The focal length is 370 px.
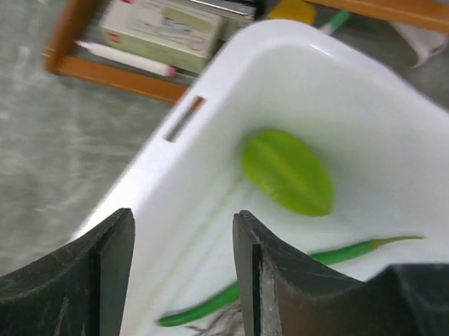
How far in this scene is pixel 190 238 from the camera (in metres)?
0.353

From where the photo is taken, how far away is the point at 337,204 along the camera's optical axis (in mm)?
370

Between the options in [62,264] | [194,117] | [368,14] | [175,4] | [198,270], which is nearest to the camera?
[62,264]

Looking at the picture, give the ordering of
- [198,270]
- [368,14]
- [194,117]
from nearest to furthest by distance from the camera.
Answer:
[194,117] → [368,14] → [198,270]

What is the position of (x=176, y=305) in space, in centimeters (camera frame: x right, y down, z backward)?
(-4.4, 12.6, -33.4)

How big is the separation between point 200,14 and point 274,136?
145 mm

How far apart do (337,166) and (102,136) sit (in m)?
0.238

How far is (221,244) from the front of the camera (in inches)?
13.97

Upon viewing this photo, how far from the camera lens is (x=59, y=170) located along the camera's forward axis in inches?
14.52

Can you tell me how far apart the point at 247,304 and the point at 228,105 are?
6.63 inches

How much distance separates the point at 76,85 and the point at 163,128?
0.217 meters

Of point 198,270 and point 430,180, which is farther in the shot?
point 198,270

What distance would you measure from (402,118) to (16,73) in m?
0.388

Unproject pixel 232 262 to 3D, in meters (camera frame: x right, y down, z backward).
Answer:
(0.007, 0.089, -0.350)

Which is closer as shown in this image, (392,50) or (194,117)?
(194,117)

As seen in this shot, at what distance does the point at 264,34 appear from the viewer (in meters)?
0.258

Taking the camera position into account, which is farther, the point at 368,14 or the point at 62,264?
the point at 368,14

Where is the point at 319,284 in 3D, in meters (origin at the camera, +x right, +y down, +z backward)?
(0.018, 0.022, -0.072)

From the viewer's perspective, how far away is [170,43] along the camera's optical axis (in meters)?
0.357

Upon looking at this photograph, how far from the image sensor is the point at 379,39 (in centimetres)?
41.8

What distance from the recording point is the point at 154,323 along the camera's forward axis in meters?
0.328

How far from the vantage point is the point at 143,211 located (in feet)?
0.731

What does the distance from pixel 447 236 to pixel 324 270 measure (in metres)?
0.328
